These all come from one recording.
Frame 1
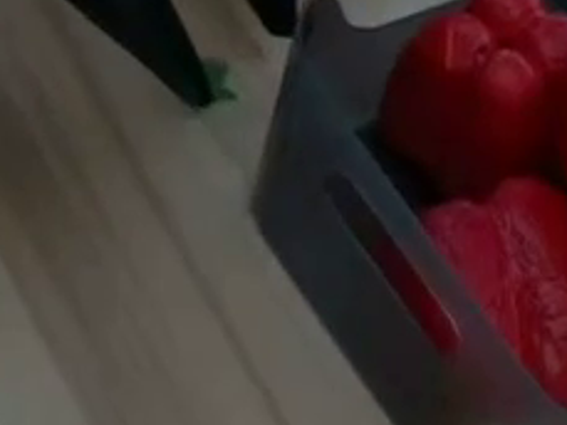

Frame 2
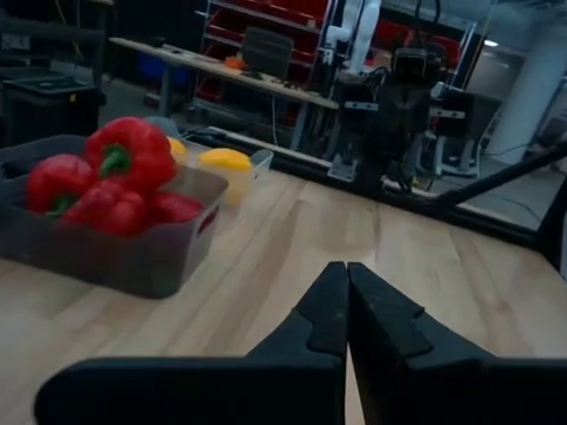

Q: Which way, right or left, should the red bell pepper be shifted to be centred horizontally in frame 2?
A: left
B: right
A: B
